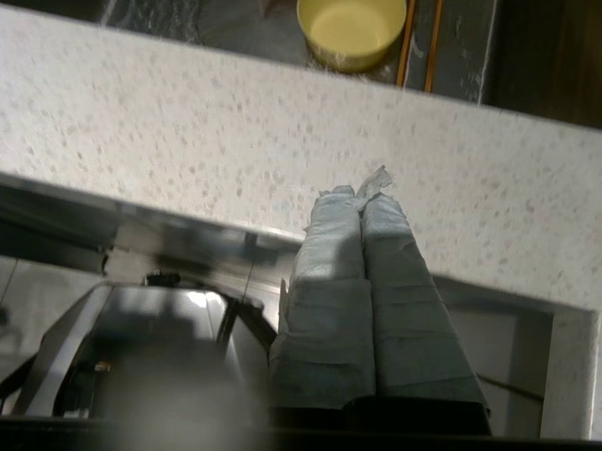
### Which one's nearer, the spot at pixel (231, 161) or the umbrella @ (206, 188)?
Not in view.

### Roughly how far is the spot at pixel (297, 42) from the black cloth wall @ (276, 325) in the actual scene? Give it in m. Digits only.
No black cloth wall visible.

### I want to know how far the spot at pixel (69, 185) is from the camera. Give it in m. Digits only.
0.226

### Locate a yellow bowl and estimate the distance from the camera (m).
(352, 28), 0.487 metres

